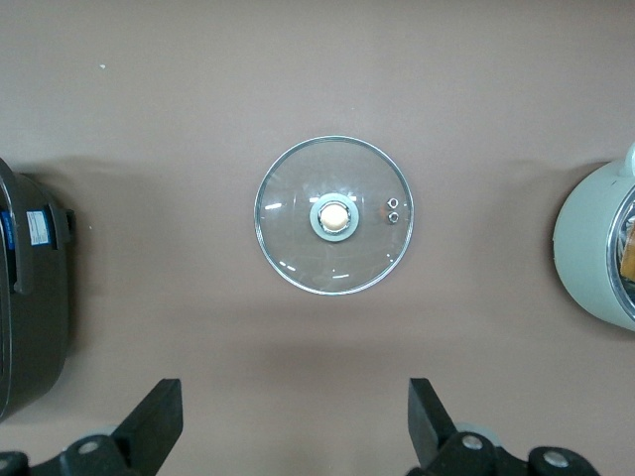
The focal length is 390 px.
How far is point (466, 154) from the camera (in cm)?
57.2
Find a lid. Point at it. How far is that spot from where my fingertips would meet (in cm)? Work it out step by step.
Where the fingertips would meet: at (296, 387), depth ≈ 16.4 cm
Lid: at (333, 210), depth ≈ 53.8 cm
Forward = object depth − fingertip depth = 53.8 − 16.4 = 37.4 cm
Right of the fingertips ≈ 2.9 cm
Down from the fingertips ≈ -10.6 cm
Total distance = √(forward² + right² + down²) = √(37.4² + 2.9² + (-10.6)²) = 39.0 cm
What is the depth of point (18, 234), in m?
0.46
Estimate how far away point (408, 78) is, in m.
0.57
